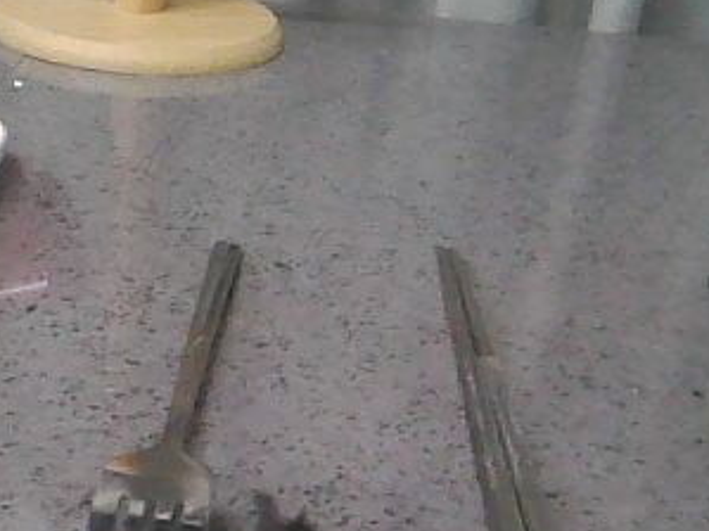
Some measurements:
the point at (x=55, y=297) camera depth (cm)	33
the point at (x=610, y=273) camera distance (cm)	39
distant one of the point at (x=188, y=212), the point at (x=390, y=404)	point at (x=188, y=212)
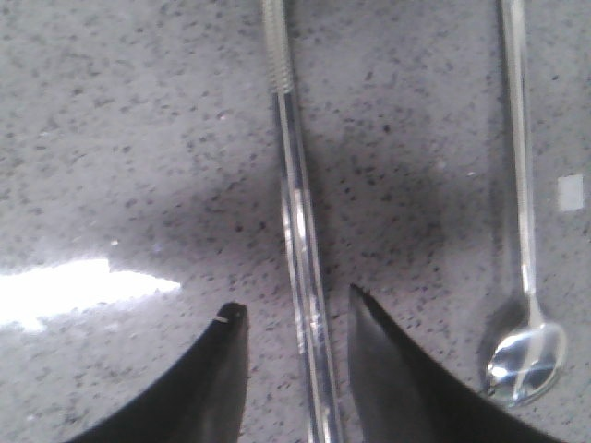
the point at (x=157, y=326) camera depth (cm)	17
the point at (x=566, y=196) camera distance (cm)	19
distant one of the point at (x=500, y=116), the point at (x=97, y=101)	point at (x=500, y=116)
